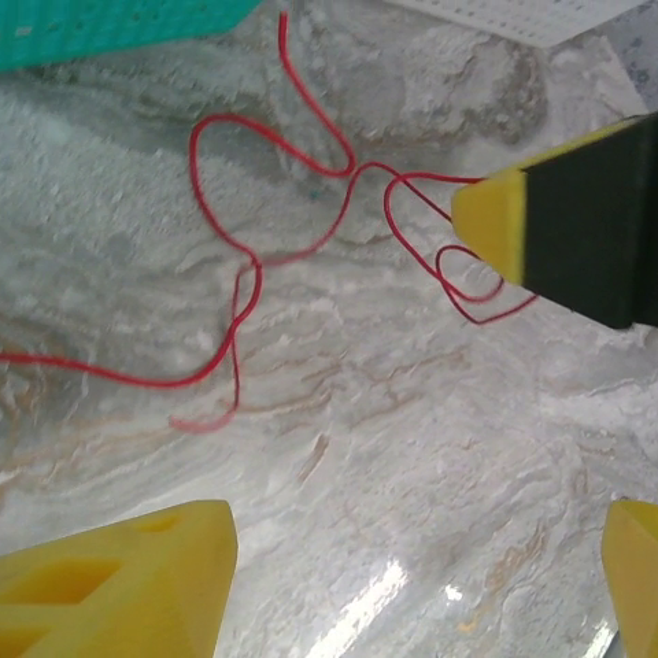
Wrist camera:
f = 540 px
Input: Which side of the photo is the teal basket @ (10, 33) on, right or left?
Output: Left.
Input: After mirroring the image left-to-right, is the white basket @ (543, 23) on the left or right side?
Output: Left.
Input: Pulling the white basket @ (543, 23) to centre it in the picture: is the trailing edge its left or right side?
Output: Right.
